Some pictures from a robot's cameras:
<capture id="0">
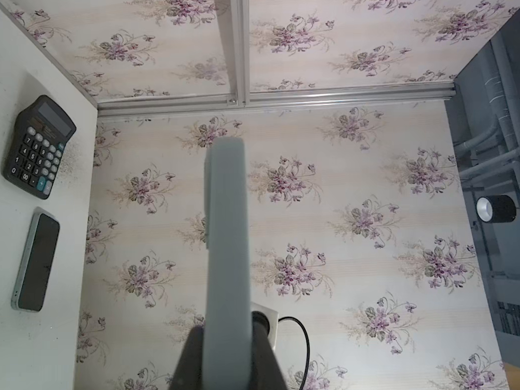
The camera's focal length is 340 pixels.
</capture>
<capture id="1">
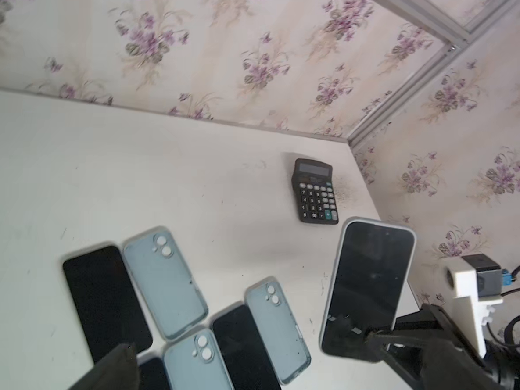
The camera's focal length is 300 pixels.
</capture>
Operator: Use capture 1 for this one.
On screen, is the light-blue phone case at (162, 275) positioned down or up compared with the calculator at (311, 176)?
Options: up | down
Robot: down
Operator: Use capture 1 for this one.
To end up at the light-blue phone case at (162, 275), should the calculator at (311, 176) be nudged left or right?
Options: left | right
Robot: left
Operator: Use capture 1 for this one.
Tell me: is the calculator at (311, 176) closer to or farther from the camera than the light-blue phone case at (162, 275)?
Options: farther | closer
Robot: farther
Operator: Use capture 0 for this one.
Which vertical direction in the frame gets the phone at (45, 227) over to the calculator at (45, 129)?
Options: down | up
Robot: up
